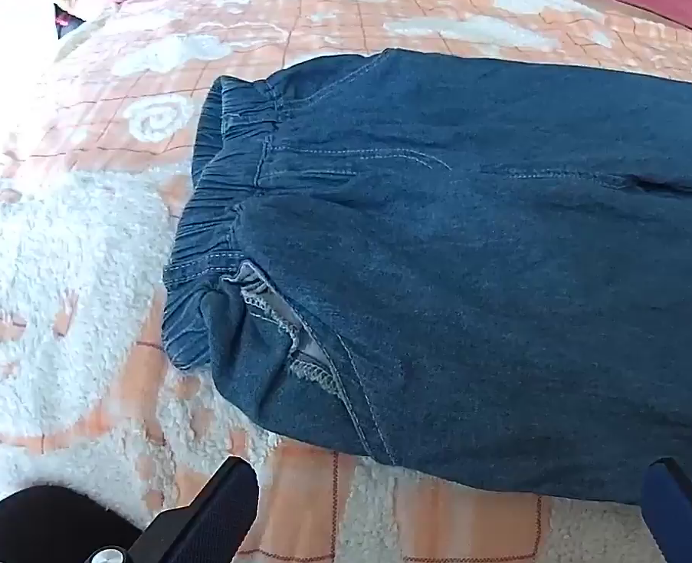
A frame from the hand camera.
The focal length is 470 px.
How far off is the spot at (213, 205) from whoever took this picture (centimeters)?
22.6 centimeters.
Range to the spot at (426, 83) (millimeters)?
307 millimeters.
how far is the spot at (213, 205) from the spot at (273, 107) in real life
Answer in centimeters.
10.4 centimeters.
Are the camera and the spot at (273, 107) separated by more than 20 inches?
Nope.
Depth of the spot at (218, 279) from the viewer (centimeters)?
19.2 centimeters.
